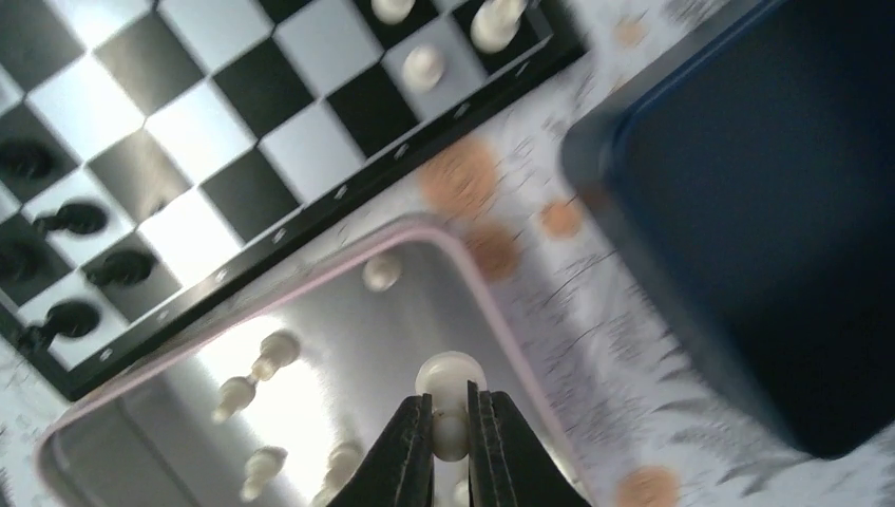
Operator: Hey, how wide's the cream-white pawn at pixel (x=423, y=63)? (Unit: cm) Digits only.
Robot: 1.6
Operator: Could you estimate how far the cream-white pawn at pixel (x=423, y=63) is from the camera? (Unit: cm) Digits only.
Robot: 18.8
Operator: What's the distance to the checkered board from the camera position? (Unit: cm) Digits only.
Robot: 18.7
